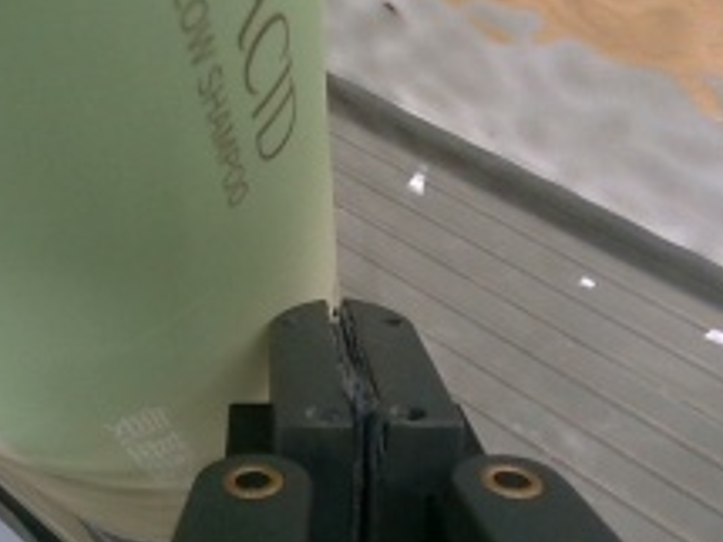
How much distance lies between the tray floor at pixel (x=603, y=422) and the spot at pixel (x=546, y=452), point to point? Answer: Approximately 1.6 centimetres.
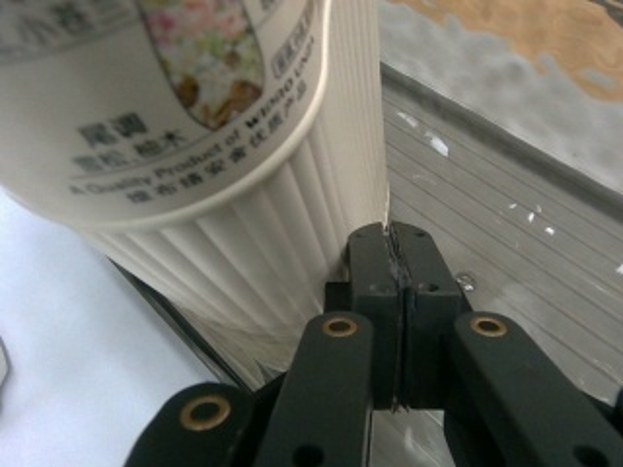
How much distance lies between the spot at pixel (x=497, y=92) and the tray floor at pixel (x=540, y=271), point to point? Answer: Approximately 8.0 centimetres.
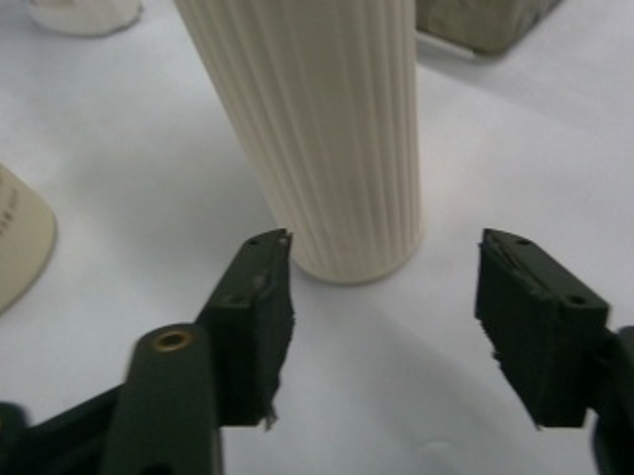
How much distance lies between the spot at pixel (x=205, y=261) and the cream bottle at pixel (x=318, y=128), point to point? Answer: Approximately 9.5 centimetres.
